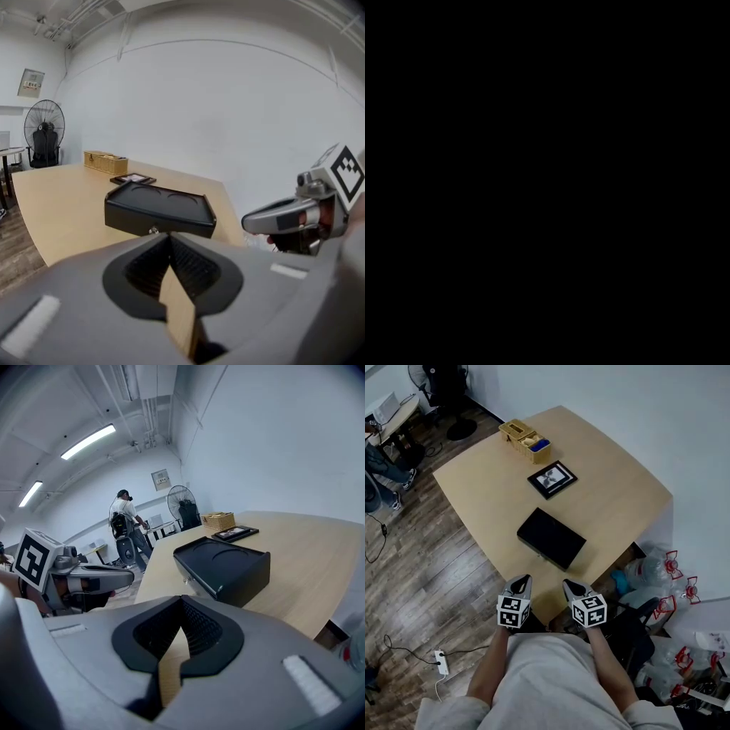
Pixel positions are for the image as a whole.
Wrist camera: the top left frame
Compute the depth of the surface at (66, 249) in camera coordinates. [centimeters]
roughly 13cm
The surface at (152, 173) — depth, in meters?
roughly 0.78m
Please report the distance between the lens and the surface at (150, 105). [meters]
roughly 0.95m
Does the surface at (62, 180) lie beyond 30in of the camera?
no
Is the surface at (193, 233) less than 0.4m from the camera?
yes
